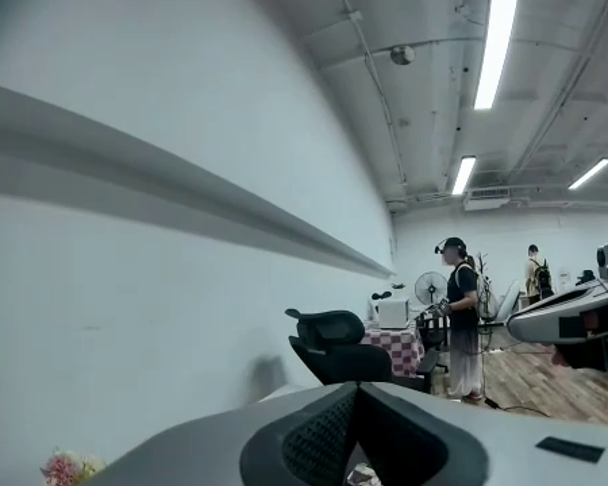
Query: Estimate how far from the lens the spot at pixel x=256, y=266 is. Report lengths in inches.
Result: Approximately 36.9 in.
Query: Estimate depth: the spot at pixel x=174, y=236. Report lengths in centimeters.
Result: Depth: 65.0 cm.
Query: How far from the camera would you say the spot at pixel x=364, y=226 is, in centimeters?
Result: Close to 218.3 cm.
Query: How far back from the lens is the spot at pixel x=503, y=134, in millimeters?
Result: Roughly 2113 mm from the viewpoint.
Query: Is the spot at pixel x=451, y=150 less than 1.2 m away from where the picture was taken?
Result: No
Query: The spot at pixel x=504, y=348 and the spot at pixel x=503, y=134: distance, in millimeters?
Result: roughly 3375 mm
